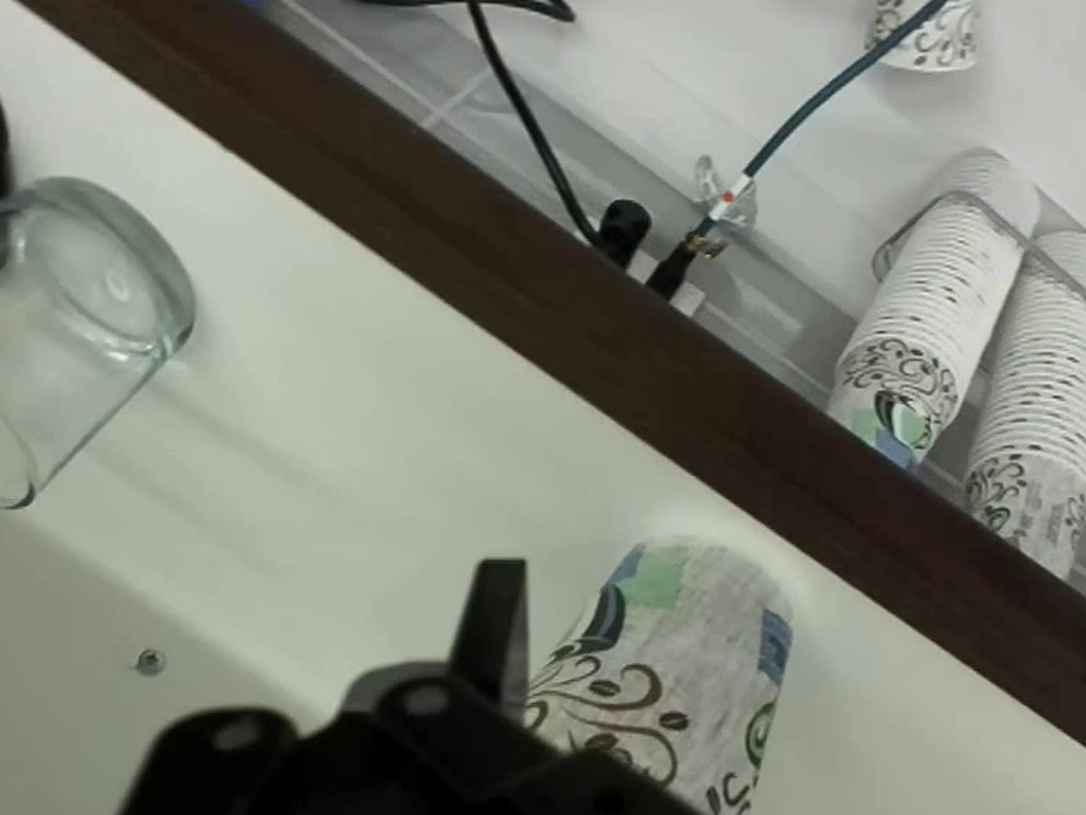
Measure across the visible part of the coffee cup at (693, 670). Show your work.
Real size ≈ 6.3 cm
Edges: (583, 616), (776, 711)
Size in the image = √((776 − 583)² + (711 − 616)²) = 215 px
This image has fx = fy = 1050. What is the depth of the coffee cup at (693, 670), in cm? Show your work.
Depth = focal length × real size ÷ size in the image = 1050 × 6.3 ÷ 215 = 30.8 cm
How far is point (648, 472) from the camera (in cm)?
32.3
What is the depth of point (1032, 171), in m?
0.887
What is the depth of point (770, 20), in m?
0.881
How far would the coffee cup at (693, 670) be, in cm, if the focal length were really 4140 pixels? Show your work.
Depth = focal length × real size ÷ size in the image = 4140 × 6.3 ÷ 215 = 121.3 cm
